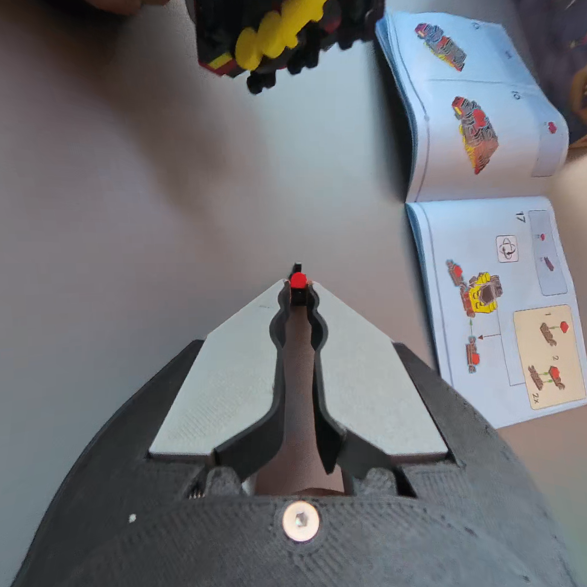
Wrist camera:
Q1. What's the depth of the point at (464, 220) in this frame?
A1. Around 180 millimetres.

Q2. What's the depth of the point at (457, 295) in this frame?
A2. Around 170 millimetres.

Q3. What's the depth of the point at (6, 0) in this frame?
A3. Around 156 millimetres.

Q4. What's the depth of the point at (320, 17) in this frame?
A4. Around 75 millimetres.

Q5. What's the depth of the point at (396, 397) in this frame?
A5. Around 75 millimetres.

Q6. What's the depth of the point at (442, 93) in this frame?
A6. Around 176 millimetres.

